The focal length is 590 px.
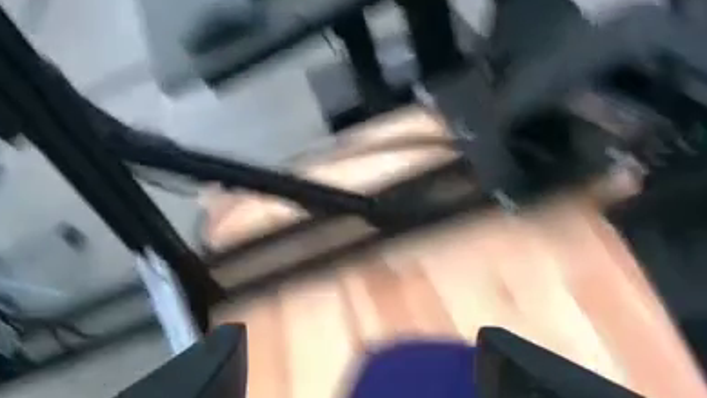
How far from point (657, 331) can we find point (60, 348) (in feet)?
1.843

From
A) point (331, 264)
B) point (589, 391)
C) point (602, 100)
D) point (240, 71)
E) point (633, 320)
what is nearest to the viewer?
point (589, 391)

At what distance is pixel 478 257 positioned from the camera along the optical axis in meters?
0.541

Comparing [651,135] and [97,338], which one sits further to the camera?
[97,338]

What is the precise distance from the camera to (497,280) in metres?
0.519

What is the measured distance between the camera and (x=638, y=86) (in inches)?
6.79

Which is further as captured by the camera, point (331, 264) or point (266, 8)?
point (266, 8)

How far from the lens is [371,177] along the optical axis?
635 mm

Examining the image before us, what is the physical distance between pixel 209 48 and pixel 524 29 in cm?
47.9

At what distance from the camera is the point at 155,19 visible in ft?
2.997

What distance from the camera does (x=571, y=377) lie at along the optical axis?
0.274ft

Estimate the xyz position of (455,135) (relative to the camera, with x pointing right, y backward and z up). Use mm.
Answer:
(105, -638, 65)

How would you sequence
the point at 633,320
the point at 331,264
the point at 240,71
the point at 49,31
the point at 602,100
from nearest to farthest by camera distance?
1. the point at 602,100
2. the point at 633,320
3. the point at 331,264
4. the point at 240,71
5. the point at 49,31

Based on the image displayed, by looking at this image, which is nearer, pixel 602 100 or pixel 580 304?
pixel 602 100

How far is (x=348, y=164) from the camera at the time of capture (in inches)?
26.02

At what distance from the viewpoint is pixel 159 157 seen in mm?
450

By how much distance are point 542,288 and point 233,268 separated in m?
0.298

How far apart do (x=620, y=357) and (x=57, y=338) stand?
542mm

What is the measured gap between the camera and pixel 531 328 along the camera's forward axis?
48.1cm

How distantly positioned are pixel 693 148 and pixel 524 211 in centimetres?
38.6

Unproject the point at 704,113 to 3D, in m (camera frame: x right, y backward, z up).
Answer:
(0.098, -0.175, 0.024)

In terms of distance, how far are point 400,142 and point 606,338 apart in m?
0.300

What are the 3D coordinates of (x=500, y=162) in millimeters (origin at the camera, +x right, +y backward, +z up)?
(140, -582, 33)
